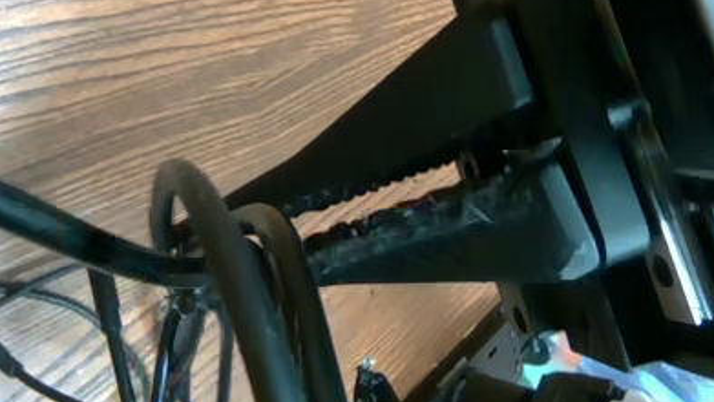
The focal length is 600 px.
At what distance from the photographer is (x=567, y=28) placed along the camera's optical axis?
0.341ft

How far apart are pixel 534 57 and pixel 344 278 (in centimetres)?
5.3

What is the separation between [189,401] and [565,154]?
331mm

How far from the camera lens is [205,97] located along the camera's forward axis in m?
0.36

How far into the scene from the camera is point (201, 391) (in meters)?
0.38

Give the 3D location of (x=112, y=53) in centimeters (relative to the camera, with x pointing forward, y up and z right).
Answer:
(32.3, 8.1, -13.5)

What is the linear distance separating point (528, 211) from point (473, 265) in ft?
0.04

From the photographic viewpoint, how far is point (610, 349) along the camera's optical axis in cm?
13.2

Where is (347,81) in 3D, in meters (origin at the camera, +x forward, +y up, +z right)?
(0.450, 0.091, -0.007)

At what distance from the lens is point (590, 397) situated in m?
0.43

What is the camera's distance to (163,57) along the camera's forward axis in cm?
34.4

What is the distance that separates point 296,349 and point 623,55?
0.08 meters

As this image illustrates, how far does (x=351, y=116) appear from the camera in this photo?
0.365 feet

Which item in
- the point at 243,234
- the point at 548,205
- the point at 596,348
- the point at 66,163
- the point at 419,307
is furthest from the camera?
the point at 419,307

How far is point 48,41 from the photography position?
299 mm

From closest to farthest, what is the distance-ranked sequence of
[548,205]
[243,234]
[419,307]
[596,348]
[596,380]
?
[243,234] → [548,205] → [596,348] → [596,380] → [419,307]

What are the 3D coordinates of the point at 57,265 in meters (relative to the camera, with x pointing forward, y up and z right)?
(0.308, -0.034, -0.156)

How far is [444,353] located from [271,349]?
0.52 metres

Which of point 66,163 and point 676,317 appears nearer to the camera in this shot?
point 676,317

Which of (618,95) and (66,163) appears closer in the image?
(618,95)

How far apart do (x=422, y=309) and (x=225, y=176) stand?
23.3 cm

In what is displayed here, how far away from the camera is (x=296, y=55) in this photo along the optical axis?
41.4cm

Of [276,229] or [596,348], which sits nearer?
[276,229]
